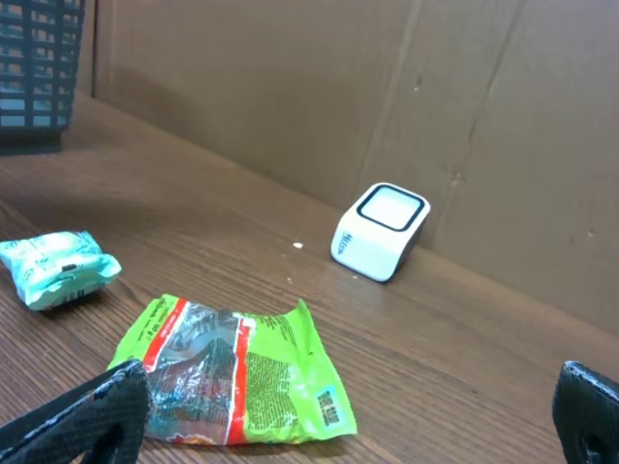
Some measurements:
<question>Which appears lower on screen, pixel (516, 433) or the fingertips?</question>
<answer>pixel (516, 433)</answer>
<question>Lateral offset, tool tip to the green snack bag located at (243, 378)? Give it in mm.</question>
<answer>75 millimetres left</answer>
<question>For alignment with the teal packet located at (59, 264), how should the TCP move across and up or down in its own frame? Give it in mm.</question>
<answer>229 millimetres left / 89 millimetres down</answer>
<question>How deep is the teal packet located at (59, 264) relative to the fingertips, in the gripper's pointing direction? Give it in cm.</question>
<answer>21.1 centimetres</answer>
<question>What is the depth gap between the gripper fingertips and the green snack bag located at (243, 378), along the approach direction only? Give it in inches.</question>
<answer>5.9 inches</answer>
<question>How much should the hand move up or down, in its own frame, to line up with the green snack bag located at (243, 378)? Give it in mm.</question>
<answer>143 millimetres down</answer>
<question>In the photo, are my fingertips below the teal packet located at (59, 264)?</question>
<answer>yes</answer>
